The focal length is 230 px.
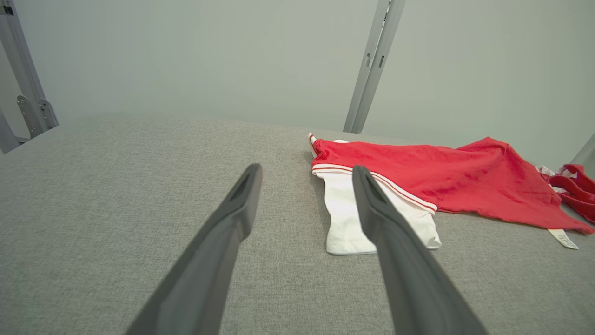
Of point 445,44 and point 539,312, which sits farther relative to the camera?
point 445,44

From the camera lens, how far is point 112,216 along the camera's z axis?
8.45 inches

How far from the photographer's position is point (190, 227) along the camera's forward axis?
216mm

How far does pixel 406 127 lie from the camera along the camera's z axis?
2.683 feet

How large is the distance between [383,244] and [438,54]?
82.2 cm

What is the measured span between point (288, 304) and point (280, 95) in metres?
0.633

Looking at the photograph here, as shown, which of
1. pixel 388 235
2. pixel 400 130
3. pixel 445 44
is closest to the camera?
pixel 388 235

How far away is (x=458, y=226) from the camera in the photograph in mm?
271

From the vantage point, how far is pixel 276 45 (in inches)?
25.35

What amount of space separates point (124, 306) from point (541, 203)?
55.0cm

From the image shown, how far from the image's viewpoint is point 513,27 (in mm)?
656

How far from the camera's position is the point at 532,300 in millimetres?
207

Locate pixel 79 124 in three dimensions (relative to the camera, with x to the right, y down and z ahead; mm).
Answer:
(-364, -60, 365)

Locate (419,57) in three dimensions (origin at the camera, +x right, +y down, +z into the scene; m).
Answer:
(0.379, -0.318, 0.692)

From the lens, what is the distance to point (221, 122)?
430 mm

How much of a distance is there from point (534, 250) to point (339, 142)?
0.284 m

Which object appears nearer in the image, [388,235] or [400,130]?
[388,235]

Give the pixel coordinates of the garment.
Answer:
(441,172)
